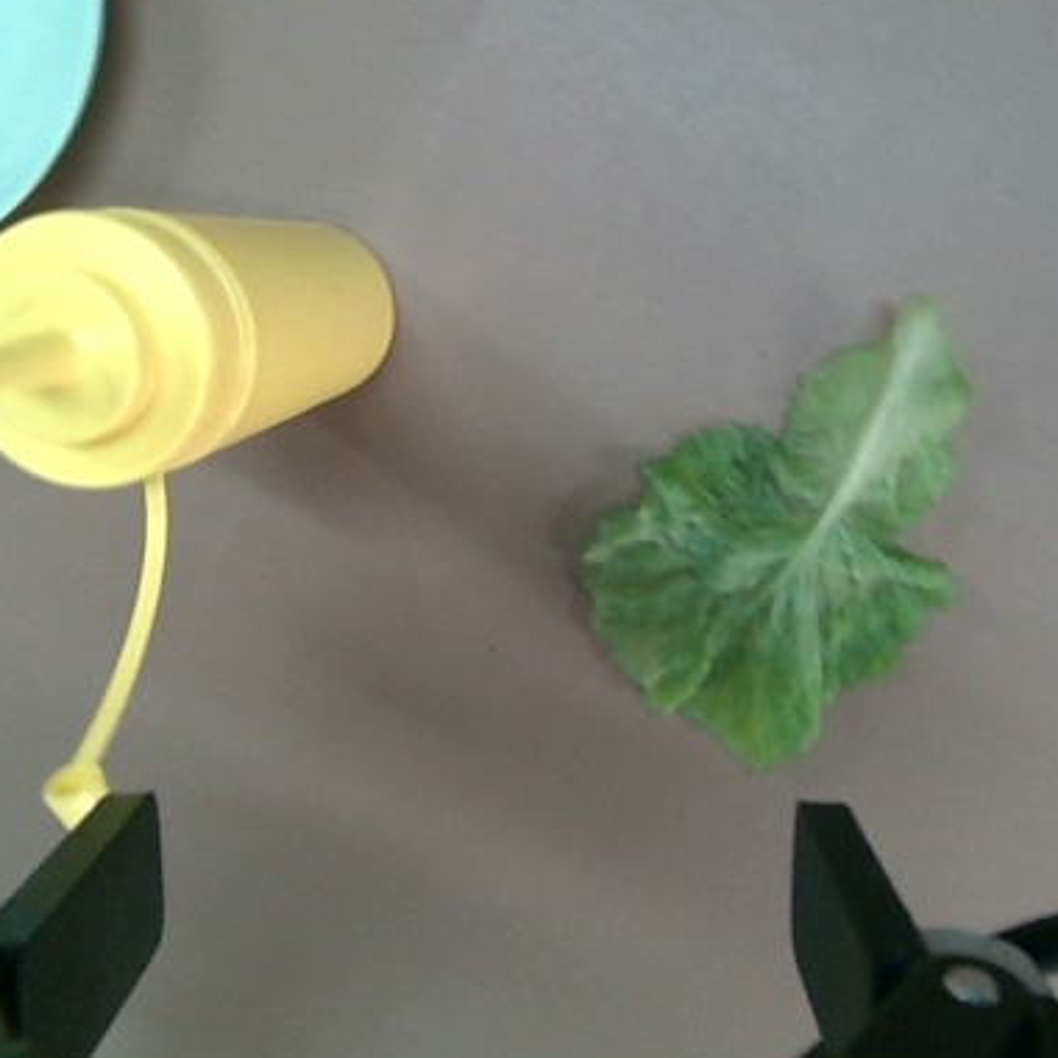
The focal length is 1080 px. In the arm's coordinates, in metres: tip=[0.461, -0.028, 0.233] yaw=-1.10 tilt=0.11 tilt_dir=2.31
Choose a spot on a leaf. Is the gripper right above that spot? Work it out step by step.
Leaf: at (789, 558)
Spot straight below the gripper: (588, 502)
Error right in the picture ≈ 0.072 m
Error up in the picture ≈ -0.015 m
Picture right, in the arm's axes = (cos(yaw), sin(yaw)) = (cos(-1.10), sin(-1.10)) = (0.454, -0.891)
Picture up, in the arm's axes = (-sin(yaw), cos(yaw)) = (0.891, 0.454)
Move = error right × picture right + error up × picture up = 0.072 × (0.454, -0.891) + (-0.015) × (0.891, 0.454) = (0.019, -0.071) m
New position = tip + move = (0.461, -0.028) + (0.019, -0.071) = (0.480, -0.099) m
Length of the move = √(0.019² + (-0.071)²) = 0.073 m
Lined up (within 0.02 m)? 0.073 ≥ 0.02, so no
